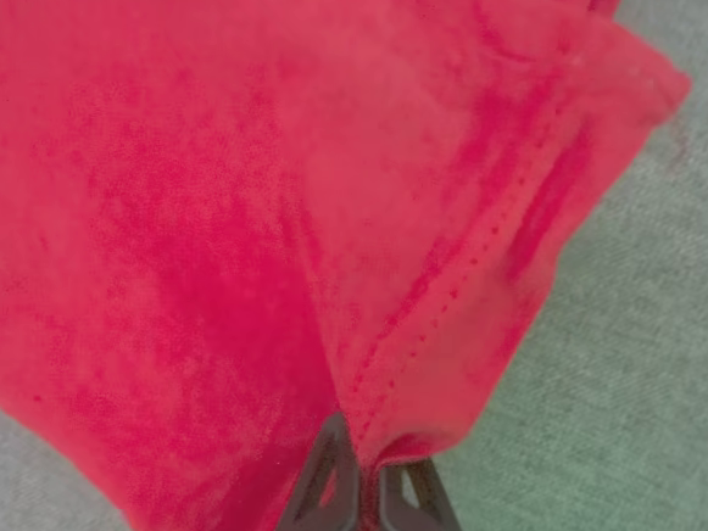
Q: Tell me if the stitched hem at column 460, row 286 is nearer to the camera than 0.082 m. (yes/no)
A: no
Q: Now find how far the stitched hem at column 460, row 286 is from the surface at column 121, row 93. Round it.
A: 0.07 m
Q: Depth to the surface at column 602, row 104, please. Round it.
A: 0.11 m
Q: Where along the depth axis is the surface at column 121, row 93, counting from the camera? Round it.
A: 0.12 m
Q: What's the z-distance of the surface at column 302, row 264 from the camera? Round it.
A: 0.11 m
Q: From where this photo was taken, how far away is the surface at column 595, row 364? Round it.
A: 0.11 m
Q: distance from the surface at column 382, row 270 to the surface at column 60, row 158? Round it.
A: 0.07 m
